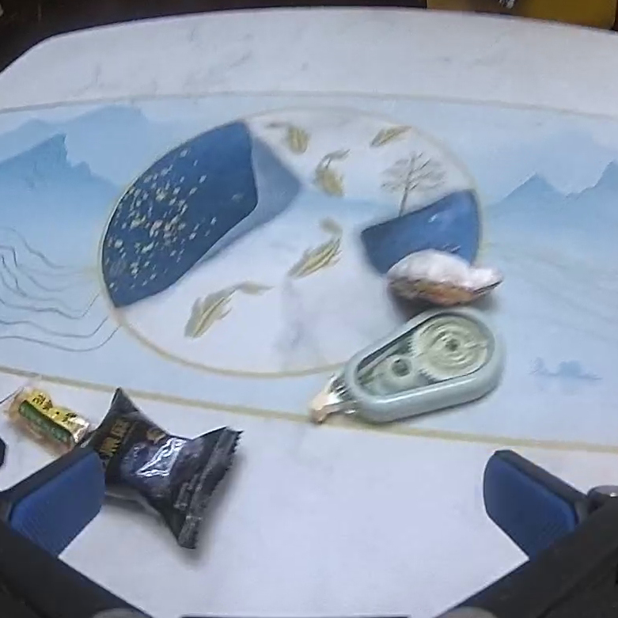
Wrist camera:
Prompt: To tow the white-wrapped snack closer to the centre of the photo, which side of it should the rope be tied to, left or right?
Response: left

Prompt: If the photo were rotated 90 degrees clockwise, would the white-wrapped snack appear below or above the black snack packet at column 167, row 456?
Response: below

Prompt: Rotating the image by a half turn, which half holds the pale green correction tape, left or right?
Response: left

Prompt: If the pale green correction tape were nudged slightly to the left from the camera's view, would the pale green correction tape and the black snack packet at column 167, row 456 end up further apart or closer together?
Response: closer together

